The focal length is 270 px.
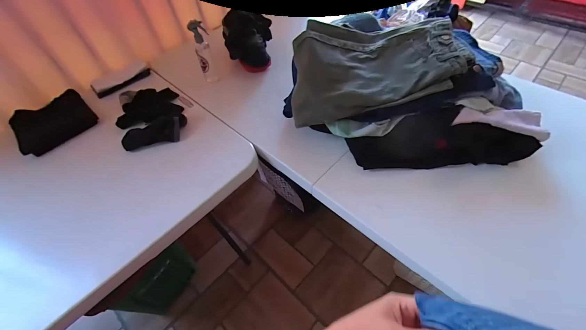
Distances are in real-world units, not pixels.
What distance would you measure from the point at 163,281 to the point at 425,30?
118.9 centimetres

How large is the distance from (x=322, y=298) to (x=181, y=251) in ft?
2.015

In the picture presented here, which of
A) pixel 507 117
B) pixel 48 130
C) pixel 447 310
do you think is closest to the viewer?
pixel 447 310

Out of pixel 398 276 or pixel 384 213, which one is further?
pixel 398 276

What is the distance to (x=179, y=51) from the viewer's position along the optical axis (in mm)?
1177

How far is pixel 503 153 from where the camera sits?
64.9cm

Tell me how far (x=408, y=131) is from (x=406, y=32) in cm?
27.9

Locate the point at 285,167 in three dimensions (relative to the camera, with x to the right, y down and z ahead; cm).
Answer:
(-2.1, 0.7, 73.3)

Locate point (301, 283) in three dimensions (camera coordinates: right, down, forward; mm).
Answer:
(40, 527, 1201)

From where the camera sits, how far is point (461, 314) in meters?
0.256

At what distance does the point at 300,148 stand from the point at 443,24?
48.2 centimetres

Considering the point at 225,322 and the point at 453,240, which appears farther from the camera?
the point at 225,322

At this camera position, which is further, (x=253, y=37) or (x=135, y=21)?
(x=135, y=21)

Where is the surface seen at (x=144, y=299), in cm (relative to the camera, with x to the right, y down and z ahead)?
(-53.2, 48.4, 96.7)

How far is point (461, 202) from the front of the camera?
2.318 ft

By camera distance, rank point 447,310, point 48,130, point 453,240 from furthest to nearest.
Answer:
point 48,130
point 453,240
point 447,310

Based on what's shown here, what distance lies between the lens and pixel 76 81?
3.247ft

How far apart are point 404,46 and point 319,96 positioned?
27.7 cm

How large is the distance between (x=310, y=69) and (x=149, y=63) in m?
0.731

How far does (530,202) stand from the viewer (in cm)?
65.1

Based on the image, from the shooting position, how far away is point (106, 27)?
963mm

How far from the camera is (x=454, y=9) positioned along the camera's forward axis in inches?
46.96

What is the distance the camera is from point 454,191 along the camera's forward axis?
0.712m
